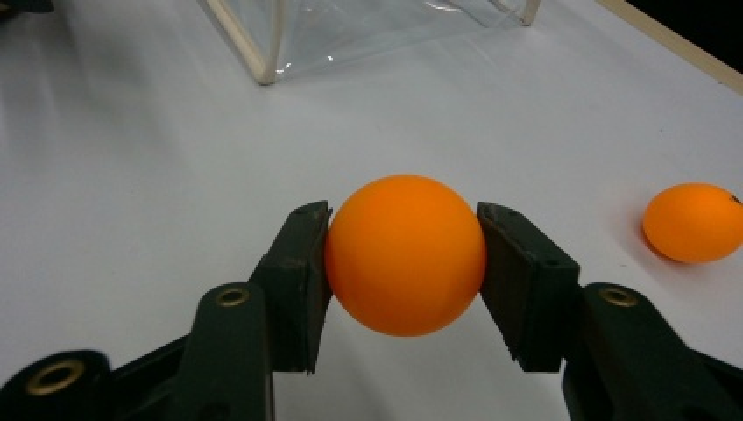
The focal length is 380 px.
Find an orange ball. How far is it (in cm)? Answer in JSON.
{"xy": [405, 241], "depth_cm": 7.5}
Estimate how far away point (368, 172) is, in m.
0.201
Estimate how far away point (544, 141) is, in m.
0.237
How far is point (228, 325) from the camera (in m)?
0.061
